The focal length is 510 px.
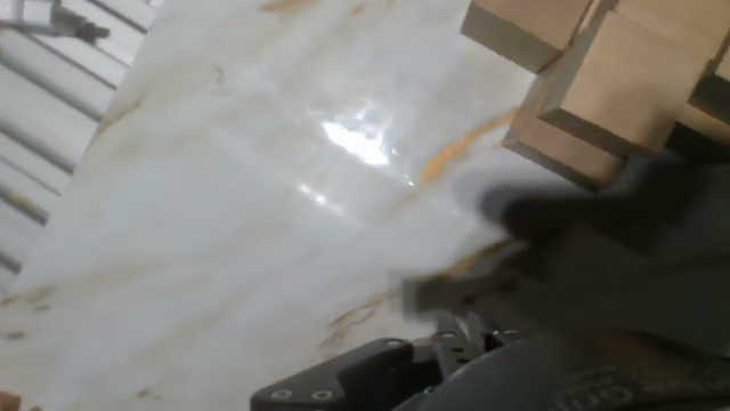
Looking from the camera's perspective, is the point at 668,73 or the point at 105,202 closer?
the point at 668,73

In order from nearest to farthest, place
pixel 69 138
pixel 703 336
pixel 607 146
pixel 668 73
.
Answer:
pixel 668 73
pixel 607 146
pixel 703 336
pixel 69 138

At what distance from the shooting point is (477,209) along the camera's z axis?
1.161 feet

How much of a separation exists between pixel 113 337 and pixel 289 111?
21.2 centimetres

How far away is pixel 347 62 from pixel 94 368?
0.958 feet

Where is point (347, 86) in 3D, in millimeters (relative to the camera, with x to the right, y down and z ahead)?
(-17, -83, 354)

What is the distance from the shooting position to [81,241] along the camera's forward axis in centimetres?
37.9

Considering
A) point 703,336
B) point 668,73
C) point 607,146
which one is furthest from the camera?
point 703,336

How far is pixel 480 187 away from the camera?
353mm

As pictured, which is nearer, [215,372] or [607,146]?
[607,146]

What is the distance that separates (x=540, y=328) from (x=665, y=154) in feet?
0.47

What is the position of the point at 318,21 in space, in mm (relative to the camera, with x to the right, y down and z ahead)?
(-36, -127, 352)

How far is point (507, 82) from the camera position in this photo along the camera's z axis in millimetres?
346

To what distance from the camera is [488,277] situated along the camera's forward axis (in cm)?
35.7

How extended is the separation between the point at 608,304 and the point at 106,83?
1.249 ft

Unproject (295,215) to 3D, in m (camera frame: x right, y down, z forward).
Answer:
(-0.054, 0.005, 0.364)

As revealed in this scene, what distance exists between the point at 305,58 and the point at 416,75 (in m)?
0.08

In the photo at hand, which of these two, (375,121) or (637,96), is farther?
(375,121)

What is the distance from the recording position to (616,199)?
34.6cm

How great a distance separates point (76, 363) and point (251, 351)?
5.28 inches

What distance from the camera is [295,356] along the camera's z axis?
373 millimetres

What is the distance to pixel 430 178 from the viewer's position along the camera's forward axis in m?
0.35

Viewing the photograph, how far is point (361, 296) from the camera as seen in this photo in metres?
0.36
